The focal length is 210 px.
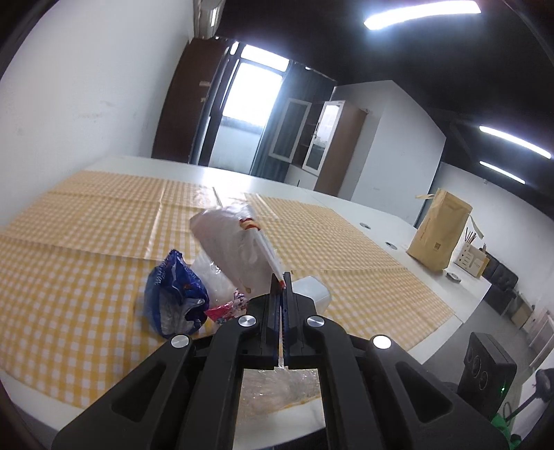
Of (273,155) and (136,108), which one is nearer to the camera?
(136,108)

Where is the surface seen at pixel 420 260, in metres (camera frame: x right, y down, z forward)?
(0.610, 0.133, 0.774)

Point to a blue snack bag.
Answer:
(173, 294)

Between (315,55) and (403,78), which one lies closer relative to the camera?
(403,78)

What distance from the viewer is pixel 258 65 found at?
2.759 metres

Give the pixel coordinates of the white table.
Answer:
[381, 222]

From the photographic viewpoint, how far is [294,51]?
2502 millimetres

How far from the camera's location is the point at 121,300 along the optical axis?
220mm

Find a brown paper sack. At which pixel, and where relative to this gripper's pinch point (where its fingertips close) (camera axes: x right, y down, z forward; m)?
(438,235), offset (0.652, -0.011, 0.567)

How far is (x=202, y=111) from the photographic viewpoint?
193.2 centimetres

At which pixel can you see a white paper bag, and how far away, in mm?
(235,242), 130 mm

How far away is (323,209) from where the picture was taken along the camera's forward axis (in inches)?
40.73

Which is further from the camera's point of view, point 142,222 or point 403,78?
point 403,78

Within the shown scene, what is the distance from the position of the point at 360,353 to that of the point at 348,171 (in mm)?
2864

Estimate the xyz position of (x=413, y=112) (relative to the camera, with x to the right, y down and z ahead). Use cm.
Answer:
(194.1, -170.6, 228.3)

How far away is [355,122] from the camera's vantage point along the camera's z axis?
241.0 centimetres

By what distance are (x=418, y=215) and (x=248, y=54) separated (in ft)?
13.821

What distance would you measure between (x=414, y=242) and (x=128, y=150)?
184.2 cm

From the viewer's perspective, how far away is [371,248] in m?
0.741

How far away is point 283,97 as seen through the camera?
9.714 ft

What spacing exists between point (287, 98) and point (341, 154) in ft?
4.576
